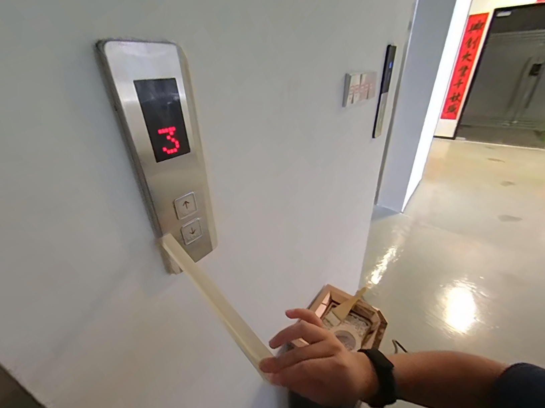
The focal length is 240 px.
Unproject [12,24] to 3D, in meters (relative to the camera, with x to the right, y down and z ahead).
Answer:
(-0.479, -0.332, 0.447)

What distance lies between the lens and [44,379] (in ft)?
0.888

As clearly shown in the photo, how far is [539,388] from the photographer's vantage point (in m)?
0.276

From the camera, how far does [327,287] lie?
1.041 metres

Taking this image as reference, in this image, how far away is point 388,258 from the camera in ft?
7.363

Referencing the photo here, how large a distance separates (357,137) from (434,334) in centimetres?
158.5

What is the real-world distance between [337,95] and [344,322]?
0.821 m

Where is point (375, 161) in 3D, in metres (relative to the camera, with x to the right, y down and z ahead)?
(0.488, -0.203, 1.152)

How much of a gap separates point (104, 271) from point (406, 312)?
2.084 metres

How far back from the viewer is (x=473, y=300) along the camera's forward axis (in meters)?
1.872

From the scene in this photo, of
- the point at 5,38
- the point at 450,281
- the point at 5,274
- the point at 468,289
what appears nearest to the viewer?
the point at 5,274

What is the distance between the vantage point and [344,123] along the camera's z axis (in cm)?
98.4

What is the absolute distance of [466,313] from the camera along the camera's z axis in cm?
183.1

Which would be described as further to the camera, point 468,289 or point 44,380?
point 468,289

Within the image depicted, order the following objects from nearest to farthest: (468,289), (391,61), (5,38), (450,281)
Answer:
(5,38) < (391,61) < (468,289) < (450,281)

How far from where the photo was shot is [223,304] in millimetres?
303

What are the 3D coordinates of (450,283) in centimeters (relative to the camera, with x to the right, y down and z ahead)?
(159.4, 71.1, 216.9)

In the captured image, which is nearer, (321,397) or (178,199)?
(321,397)

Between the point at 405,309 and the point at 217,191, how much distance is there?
5.548ft

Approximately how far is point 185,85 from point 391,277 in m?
2.520

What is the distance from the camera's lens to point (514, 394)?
287 mm

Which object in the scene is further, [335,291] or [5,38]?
[335,291]

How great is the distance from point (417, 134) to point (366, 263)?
142.5 cm
